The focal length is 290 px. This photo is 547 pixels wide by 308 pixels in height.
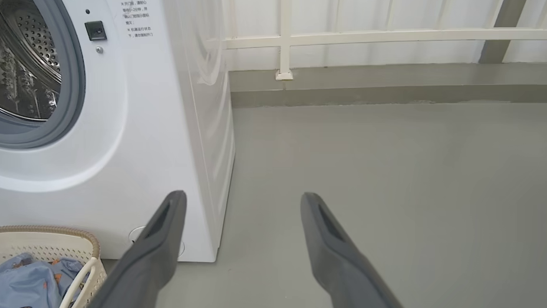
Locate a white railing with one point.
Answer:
[387,34]

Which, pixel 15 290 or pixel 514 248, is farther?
pixel 514 248

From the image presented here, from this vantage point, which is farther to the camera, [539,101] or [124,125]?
[539,101]

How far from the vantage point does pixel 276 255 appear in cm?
59.7

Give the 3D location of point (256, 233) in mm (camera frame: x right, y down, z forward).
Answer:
(-39, 175, 645)

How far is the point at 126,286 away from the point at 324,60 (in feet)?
4.337

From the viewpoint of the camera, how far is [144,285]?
64 millimetres

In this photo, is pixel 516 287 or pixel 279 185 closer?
pixel 516 287

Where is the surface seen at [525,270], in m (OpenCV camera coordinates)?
(0.459, 0.213, 0.577)

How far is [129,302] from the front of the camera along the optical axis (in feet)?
0.190

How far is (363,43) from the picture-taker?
4.094ft

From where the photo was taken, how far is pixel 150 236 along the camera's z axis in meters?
0.077

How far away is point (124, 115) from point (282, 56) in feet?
2.837

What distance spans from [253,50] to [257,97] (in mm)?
212

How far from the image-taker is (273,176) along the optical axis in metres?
0.805

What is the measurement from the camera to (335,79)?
1187 millimetres

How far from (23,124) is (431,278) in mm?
751

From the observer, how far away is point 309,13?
110.3 centimetres
